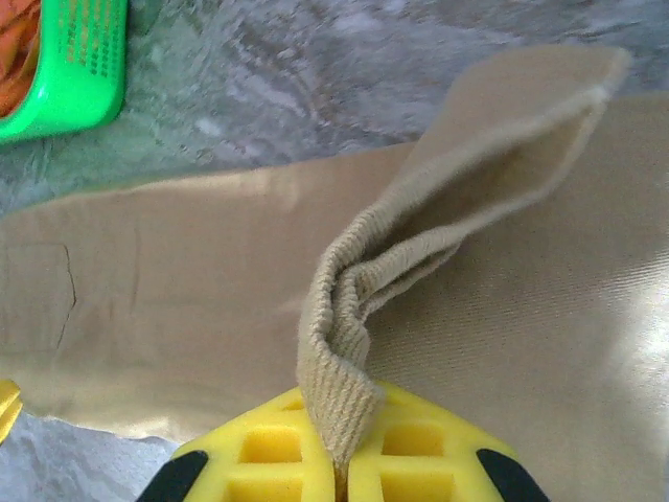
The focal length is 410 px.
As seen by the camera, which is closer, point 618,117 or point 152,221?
point 618,117

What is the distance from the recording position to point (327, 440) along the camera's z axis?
0.07m

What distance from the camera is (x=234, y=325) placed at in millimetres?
344

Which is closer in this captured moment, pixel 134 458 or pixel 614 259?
pixel 614 259

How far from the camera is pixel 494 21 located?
262mm

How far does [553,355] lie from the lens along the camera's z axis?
0.22 m

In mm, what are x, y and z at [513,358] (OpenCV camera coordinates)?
(96, 58, 219)

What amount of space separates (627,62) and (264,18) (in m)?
0.27

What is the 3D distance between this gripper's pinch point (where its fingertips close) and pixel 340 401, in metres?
0.02

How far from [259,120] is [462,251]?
20.8 centimetres

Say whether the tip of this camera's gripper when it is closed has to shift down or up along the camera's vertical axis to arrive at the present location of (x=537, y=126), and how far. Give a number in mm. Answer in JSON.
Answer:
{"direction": "up", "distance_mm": 104}

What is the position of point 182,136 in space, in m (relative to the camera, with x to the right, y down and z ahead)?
(-0.144, -0.108, 0.382)

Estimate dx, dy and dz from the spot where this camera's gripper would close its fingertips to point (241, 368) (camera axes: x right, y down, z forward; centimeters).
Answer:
(-7.9, 6.2, 24.5)

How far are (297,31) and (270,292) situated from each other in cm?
21.2

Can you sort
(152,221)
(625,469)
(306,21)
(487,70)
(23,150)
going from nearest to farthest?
1. (625,469)
2. (487,70)
3. (306,21)
4. (152,221)
5. (23,150)

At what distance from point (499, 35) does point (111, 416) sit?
43.5cm

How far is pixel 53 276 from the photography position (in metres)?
0.46

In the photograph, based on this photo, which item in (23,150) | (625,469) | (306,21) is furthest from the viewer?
(23,150)

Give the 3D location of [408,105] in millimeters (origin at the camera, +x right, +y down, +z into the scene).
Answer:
(51, -103, 285)

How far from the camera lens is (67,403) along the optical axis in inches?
15.56

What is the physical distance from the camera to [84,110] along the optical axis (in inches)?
14.93

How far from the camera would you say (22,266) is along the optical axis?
1.584 ft

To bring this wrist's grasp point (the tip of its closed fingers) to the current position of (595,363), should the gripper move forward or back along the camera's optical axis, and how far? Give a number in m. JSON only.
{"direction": "forward", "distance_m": 0.123}

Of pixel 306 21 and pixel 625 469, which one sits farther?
pixel 306 21

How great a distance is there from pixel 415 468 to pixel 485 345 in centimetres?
17.3

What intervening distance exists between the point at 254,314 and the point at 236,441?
0.897ft

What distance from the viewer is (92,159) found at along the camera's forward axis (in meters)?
0.44
